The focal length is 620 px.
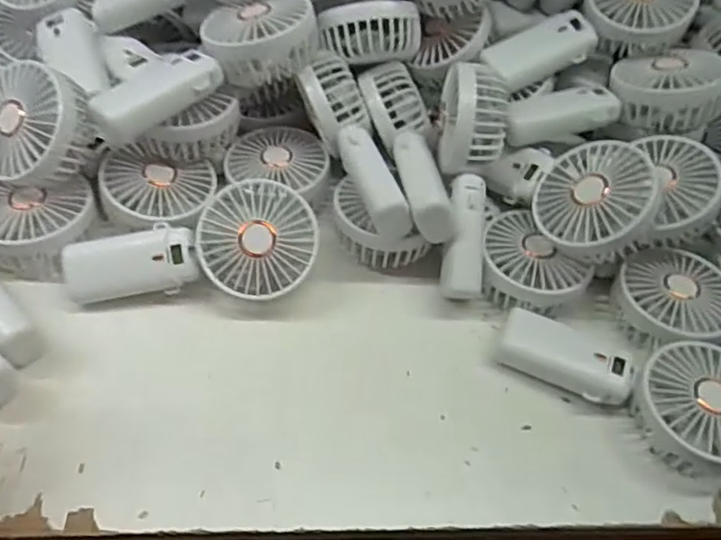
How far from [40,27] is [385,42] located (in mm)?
286

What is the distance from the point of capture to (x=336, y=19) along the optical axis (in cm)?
48.7

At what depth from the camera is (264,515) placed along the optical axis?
1.261 ft

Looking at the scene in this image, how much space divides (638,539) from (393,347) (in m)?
0.201

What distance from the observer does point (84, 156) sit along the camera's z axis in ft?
1.564

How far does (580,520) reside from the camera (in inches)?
15.78

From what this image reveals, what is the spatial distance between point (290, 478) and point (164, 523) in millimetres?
79

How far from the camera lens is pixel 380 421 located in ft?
1.404

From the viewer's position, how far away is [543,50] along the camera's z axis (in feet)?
1.693

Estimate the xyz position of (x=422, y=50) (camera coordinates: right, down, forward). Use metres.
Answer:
(0.056, -0.197, 0.549)

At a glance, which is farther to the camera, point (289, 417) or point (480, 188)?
point (480, 188)

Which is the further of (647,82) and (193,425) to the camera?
(647,82)

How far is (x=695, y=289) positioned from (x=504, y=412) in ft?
0.582

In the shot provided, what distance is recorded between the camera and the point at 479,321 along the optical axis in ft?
1.602

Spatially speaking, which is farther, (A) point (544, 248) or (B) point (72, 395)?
(A) point (544, 248)

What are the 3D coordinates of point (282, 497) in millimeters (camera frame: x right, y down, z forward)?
(-49, 142, 391)

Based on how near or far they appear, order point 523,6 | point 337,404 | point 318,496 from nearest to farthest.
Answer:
point 318,496 < point 337,404 < point 523,6

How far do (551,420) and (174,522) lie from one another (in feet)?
0.846

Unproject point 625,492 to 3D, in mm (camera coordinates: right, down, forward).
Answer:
(174, 146, 414)

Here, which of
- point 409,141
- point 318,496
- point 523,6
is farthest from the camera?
point 523,6

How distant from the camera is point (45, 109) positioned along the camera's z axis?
1.392ft

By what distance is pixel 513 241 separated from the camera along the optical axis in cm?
49.1

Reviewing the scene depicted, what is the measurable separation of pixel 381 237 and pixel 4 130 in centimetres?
27.9
